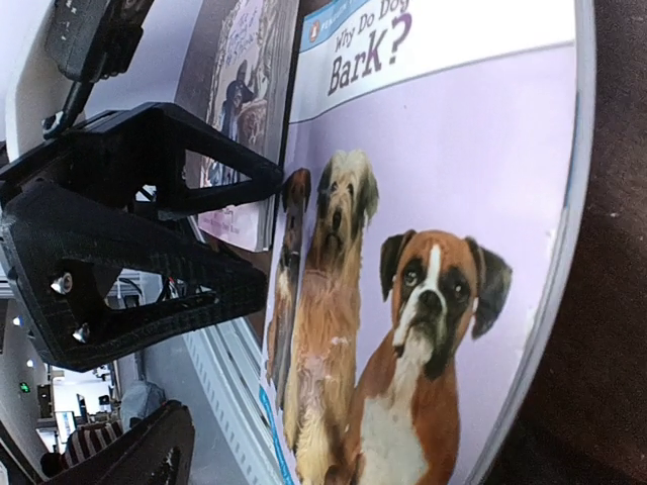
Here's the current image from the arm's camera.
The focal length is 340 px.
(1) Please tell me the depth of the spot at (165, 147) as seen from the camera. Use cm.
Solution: 15.9 cm
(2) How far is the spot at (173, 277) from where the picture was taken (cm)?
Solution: 9.0 cm
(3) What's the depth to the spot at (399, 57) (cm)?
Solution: 10.4 cm
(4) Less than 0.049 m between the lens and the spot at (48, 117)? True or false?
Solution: False
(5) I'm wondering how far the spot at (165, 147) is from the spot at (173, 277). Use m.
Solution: 0.099 m
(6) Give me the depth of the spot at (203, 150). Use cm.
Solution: 15.8 cm
